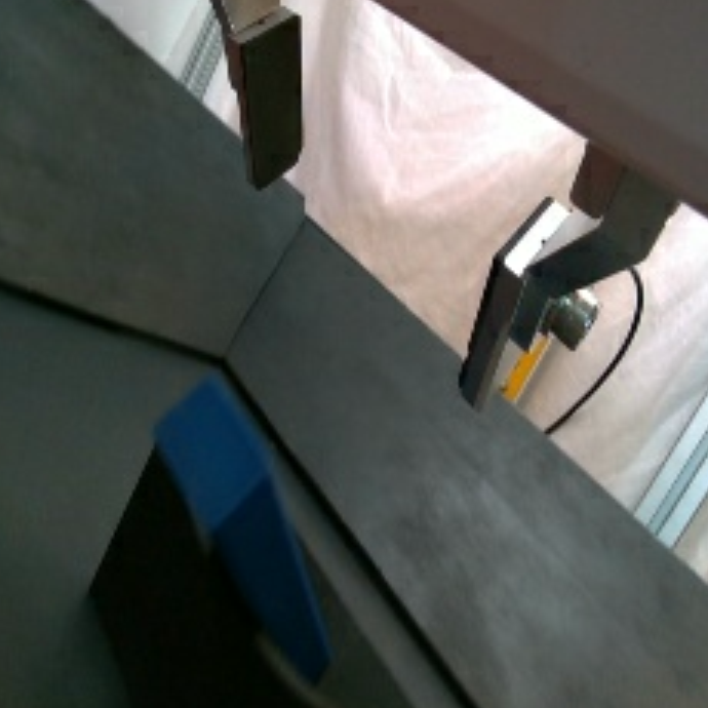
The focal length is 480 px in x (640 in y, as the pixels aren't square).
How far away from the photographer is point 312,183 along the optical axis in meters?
0.763

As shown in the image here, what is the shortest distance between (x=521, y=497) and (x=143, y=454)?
31.0cm

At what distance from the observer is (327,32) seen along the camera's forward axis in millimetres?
792

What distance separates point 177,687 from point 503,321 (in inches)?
5.96

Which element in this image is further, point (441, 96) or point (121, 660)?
point (441, 96)

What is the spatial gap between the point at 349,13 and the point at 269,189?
0.335 meters

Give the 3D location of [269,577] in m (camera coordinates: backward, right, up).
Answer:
(-0.150, -0.027, -0.053)

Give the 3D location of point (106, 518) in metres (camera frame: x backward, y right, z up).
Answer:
(-0.242, -0.128, -0.064)

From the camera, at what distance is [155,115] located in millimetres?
446

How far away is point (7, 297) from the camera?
32.6cm

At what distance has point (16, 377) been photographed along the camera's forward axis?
27.4cm

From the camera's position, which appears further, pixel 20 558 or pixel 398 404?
pixel 398 404

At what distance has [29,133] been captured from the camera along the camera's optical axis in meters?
0.344

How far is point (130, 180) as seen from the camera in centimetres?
41.5

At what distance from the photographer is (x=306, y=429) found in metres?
0.453

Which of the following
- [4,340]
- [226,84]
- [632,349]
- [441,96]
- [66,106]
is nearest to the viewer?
[4,340]

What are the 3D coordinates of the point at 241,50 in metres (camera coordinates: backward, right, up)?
(-0.120, -0.028, 0.057)

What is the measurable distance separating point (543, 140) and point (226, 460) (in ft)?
1.896

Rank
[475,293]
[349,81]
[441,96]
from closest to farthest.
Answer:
[475,293], [441,96], [349,81]

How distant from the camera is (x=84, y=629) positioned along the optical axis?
190 millimetres

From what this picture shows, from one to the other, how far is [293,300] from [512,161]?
302 millimetres

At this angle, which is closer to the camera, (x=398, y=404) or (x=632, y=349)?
(x=398, y=404)

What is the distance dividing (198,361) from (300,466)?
135 millimetres
